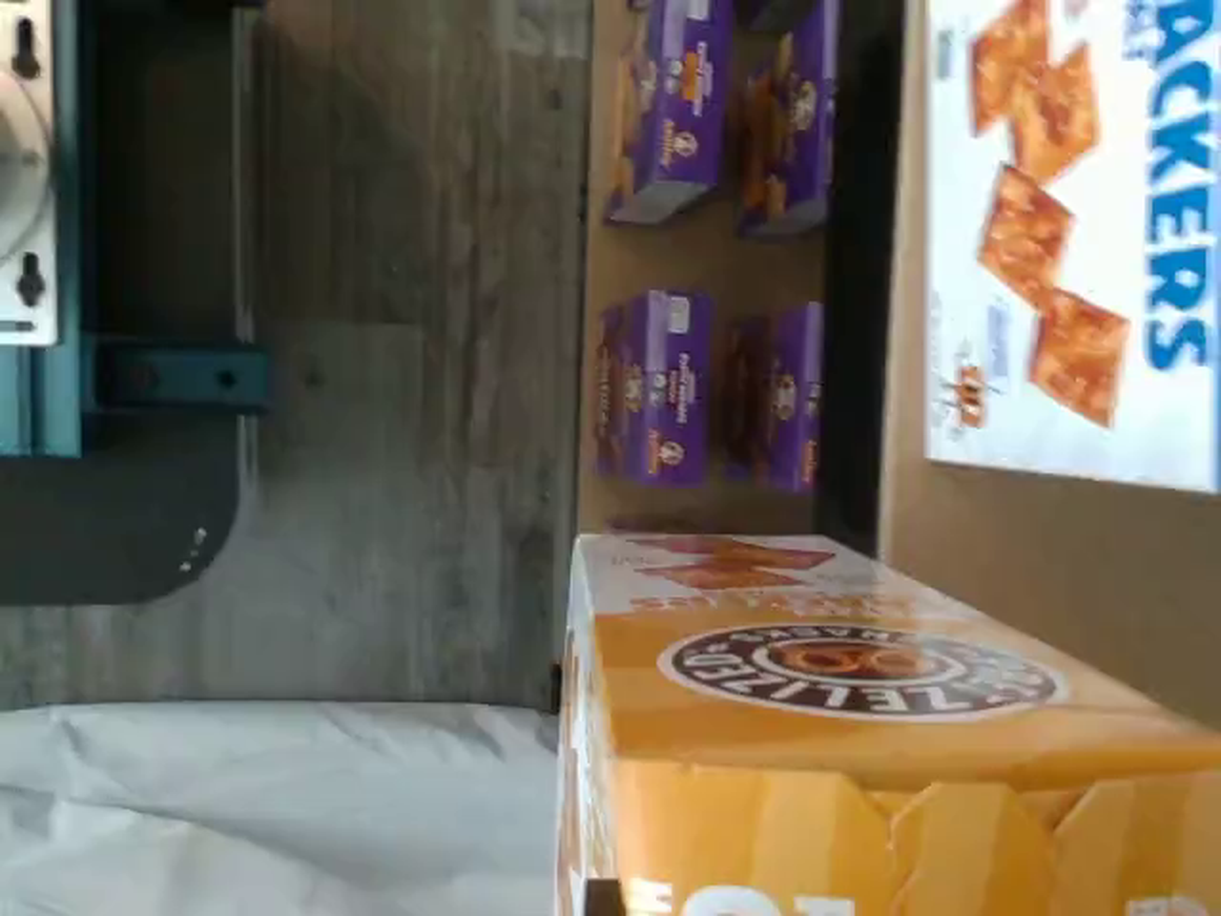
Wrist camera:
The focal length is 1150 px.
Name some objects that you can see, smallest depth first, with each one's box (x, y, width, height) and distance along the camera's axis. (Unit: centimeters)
- teal metal frame: [0, 0, 271, 458], 62.2 cm
- purple snack box: [607, 0, 126, 223], 80.3 cm
- purple snack box: [622, 290, 90, 195], 81.3 cm
- purple snack box: [767, 303, 55, 189], 85.0 cm
- purple snack box: [742, 0, 97, 237], 87.0 cm
- purple snack box: [593, 305, 31, 170], 94.5 cm
- purple snack box: [719, 317, 52, 162], 96.8 cm
- white cloth: [0, 704, 555, 212], 98.1 cm

